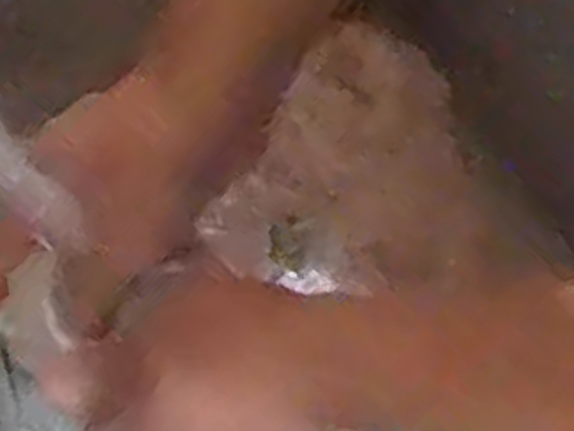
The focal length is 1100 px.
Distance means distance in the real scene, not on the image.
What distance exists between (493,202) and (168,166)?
0.278 m

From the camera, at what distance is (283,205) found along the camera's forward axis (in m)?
0.640

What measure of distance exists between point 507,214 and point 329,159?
10.3 cm

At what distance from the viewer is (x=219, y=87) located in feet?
1.331

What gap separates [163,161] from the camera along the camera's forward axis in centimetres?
40.8

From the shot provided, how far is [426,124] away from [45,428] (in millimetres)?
276

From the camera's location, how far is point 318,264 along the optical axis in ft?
2.064

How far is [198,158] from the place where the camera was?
1.364 feet

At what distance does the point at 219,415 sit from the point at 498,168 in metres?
0.304

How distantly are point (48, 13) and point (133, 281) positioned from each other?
0.219m

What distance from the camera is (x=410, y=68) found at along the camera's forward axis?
66.2 centimetres

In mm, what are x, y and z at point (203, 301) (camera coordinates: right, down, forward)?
(-31, 31, 408)

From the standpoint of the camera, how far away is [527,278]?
14.77 inches

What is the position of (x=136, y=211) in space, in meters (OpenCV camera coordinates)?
(-0.057, -0.002, 0.414)

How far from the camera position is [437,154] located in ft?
2.123

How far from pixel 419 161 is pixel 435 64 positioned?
6.2cm

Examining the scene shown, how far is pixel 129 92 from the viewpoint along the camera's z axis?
1.316ft

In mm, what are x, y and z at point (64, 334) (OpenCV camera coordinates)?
(-92, 49, 453)
